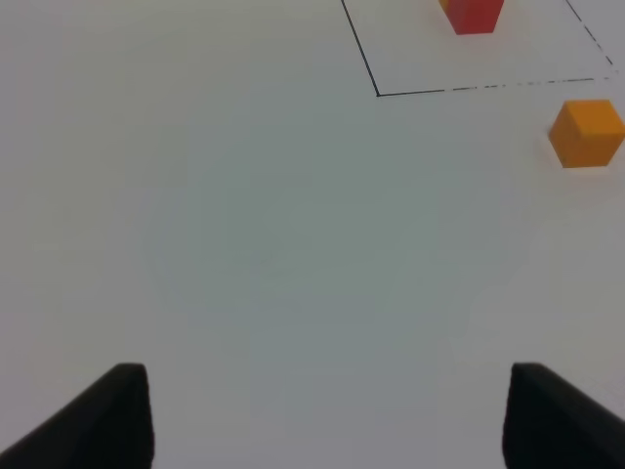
**Give me the depth of the point at [180, 72]. I need it in centimetres.**
51

**Give me the depth of the point at [192, 26]. I need it in centimetres.**
55

**Give me the depth of the point at [276, 49]. I need it in centimetres.**
54

**Give me the depth of the point at [450, 166]. I need it in centimetres.**
46

**Give me the depth of the point at [495, 319]. I need it in centimetres.**
38

**Give me the depth of the point at [570, 270]. I need it in centimetres.**
41

